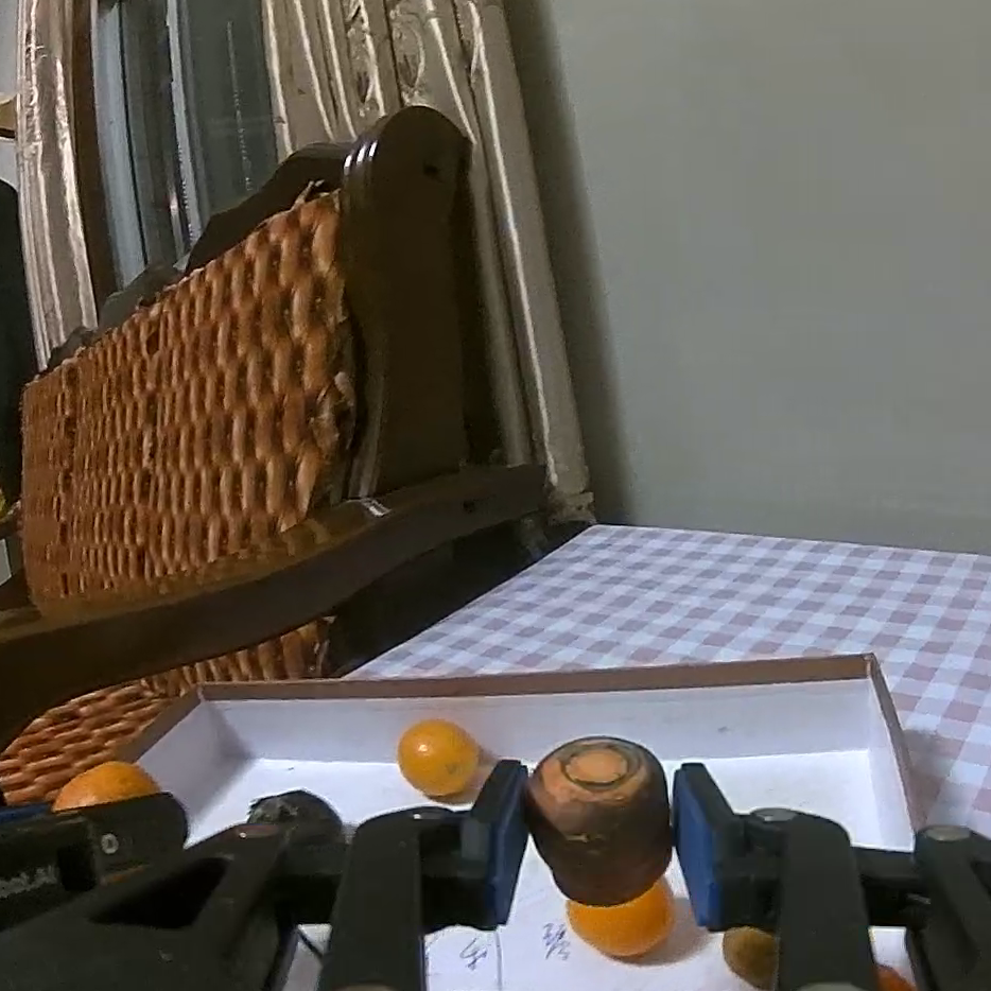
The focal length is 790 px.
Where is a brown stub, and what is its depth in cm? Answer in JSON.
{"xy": [594, 794], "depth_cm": 13.2}
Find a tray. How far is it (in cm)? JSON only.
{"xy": [788, 732], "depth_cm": 31.4}
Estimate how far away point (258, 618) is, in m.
0.48
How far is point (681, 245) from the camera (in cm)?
59.6
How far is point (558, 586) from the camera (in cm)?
56.9
